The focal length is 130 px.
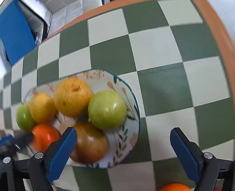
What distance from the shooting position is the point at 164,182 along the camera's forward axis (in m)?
0.189

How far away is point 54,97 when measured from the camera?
0.186 meters

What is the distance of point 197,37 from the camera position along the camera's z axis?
0.200 metres

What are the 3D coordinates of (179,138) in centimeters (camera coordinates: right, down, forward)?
(5.0, 3.6, 9.1)

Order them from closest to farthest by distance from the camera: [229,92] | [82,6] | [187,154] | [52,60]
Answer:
[187,154] < [229,92] < [52,60] < [82,6]

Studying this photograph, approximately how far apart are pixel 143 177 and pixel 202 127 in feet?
0.465

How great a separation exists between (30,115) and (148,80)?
0.255 m

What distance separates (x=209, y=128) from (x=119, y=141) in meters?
0.163

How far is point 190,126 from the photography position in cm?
19.0

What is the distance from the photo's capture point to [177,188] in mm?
152

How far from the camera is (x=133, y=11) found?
246 mm

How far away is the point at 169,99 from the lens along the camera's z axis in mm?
206

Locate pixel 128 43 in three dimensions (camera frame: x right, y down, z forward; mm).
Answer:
(20, -103, 239)

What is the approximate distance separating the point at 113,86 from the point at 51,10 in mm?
1060

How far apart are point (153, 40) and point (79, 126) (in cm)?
20.4

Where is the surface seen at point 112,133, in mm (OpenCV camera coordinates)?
(-9, 65, 212)

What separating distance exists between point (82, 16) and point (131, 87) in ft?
0.793

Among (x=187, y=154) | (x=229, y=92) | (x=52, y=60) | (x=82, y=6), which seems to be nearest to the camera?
(x=187, y=154)

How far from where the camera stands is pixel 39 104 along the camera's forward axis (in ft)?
0.688

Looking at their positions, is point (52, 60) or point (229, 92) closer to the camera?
point (229, 92)

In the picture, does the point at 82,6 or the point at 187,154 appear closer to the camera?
the point at 187,154

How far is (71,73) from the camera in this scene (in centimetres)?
26.8

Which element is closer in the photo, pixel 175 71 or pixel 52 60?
pixel 175 71
